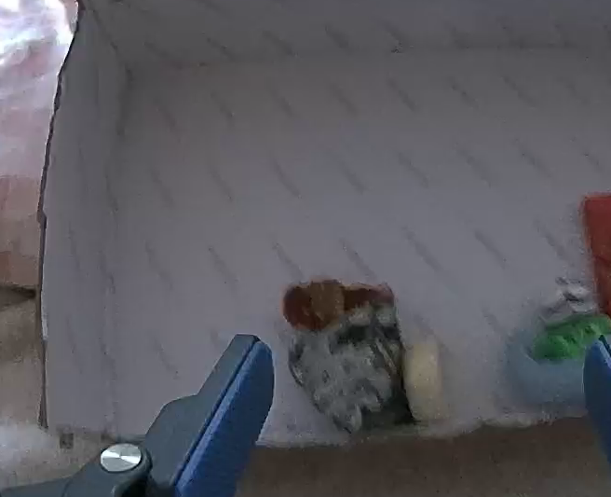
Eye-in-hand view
Q1. From the camera, how far is the box seen at 414,147, in millimetres? Answer in JSON.
A1. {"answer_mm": 234}

Q2. Which is nearer to us in this shot, pixel 65,404 or pixel 111,218? Answer in JSON.
A2. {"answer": "pixel 65,404"}

Q3. So how far away from us is pixel 342,255 in this picture, in millimetres? Answer in JSON.
A3. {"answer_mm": 225}

Q4. Distance between the box seen at 414,147 and pixel 559,428 please
Use millimetres. Answer in JSON.
A4. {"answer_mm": 129}

